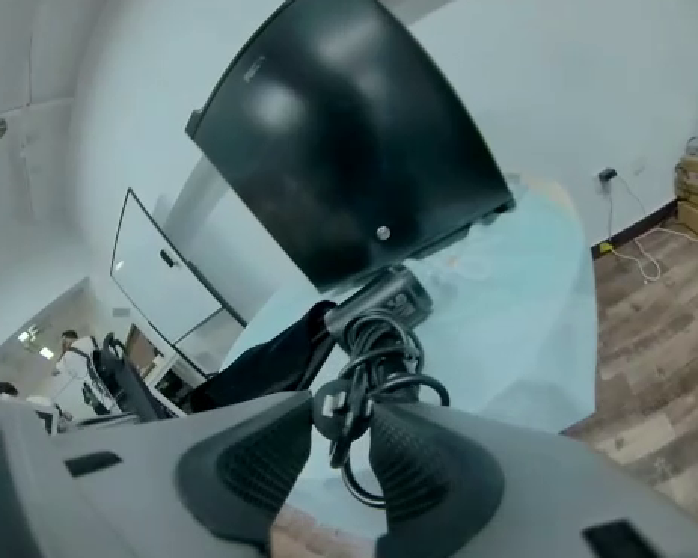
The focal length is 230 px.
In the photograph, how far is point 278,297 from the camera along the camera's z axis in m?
0.875

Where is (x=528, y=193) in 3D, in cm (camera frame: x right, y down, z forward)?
(28.7, -13.6, 29.9)

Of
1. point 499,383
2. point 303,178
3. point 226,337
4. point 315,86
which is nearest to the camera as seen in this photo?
point 499,383

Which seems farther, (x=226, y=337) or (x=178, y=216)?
(x=226, y=337)

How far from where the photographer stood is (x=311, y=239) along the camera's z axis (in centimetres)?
41.6

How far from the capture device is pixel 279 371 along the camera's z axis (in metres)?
0.333

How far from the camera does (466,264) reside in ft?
0.953

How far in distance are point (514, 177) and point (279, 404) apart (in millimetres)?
512

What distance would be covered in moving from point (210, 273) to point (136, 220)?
2.086 feet

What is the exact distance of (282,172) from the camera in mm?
356

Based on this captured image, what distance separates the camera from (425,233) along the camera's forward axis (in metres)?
0.351

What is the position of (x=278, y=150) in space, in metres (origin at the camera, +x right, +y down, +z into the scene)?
(-0.115, -0.213, 0.334)

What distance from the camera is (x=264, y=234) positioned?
1.211 metres

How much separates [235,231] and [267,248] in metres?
0.231

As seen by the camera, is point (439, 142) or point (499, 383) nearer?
point (499, 383)

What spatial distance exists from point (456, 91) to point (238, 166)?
0.372 metres

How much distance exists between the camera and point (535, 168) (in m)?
0.604

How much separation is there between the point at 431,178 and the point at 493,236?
0.121 m

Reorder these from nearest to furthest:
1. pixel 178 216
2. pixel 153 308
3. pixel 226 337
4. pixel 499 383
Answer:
pixel 499 383 → pixel 178 216 → pixel 153 308 → pixel 226 337

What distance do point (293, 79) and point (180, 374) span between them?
138.62 inches

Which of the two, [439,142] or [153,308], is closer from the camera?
[439,142]

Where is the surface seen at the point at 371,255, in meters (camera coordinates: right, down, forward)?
(0.040, -0.041, 0.399)

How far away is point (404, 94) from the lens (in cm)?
25.3
